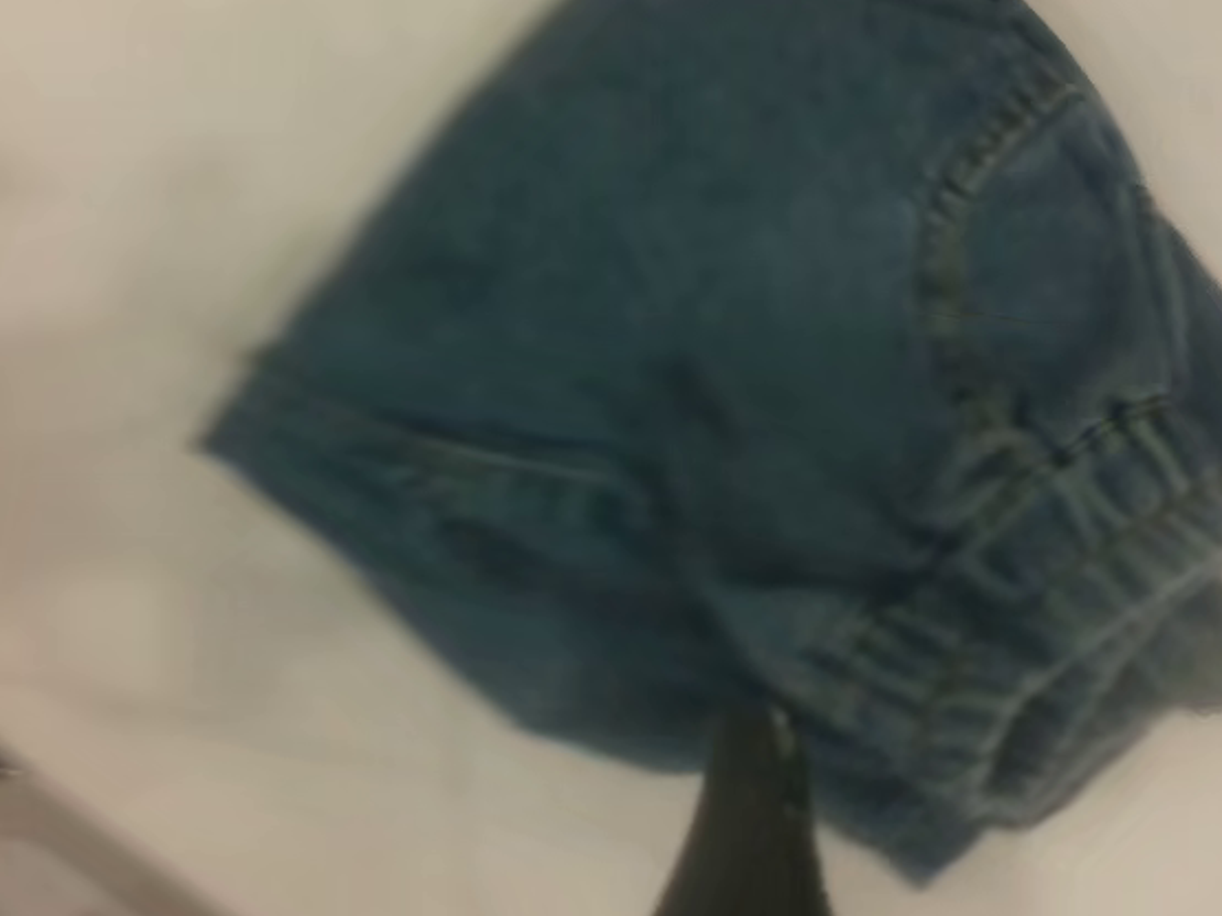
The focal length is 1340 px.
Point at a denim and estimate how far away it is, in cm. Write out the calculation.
Position in the image: (780, 357)
Endpoints: (480, 91), (1170, 711)
Apparent size = sqrt((1170 - 480)**2 + (711 - 91)**2) = 928 px
True size ~ 27.5 cm
Distance from the camera = focal length * true size / apparent size = 1340 * 27.5 / 928 = 39.7 cm
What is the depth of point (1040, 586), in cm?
38.5
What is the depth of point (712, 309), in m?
0.39
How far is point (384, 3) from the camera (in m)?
0.40
